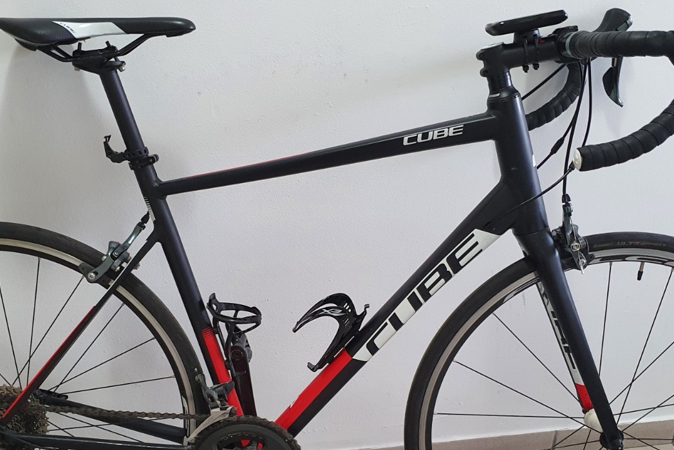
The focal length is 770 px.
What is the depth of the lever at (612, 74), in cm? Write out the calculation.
Endpoints: (619, 8), (609, 98)
Actual size ≈ 15.4 cm
Apparent size = √((619 − 609)² + (98 − 8)²) = 91 px
Depth = focal length × actual size / apparent size = 770 × 15.4 / 91 = 130.3 cm
